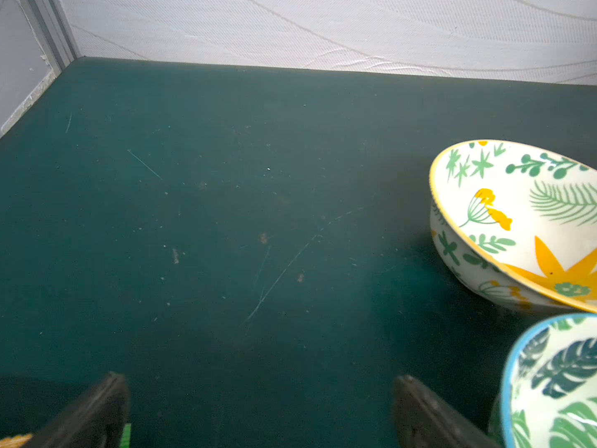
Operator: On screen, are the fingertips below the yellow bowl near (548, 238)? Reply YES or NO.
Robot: YES
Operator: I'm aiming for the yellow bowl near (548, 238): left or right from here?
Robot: right
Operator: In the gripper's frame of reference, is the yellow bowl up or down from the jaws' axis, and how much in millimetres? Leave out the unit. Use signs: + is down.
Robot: -1
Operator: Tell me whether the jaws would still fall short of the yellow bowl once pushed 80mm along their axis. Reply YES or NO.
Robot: YES
